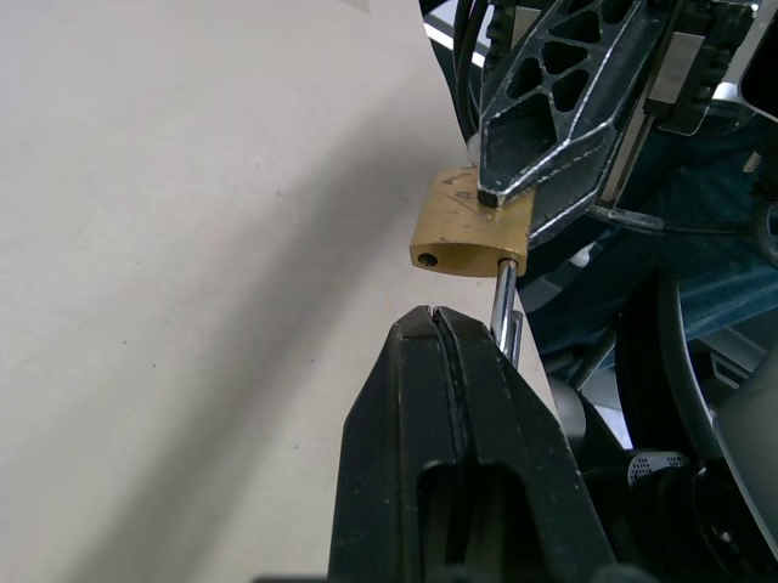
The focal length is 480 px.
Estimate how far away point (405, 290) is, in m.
0.264
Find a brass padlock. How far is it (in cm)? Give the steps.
Pixel: (463, 237)
Endpoints: (420, 216), (529, 228)
Span in the image = sqrt((529 - 420)**2 + (228 - 216)**2) = 110 px
Actual span ~ 2.2 cm
Depth = focal length * actual span / span in the image = 480 * 2.2 / 110 = 9.6 cm
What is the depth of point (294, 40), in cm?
35.8
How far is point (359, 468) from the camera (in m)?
0.061
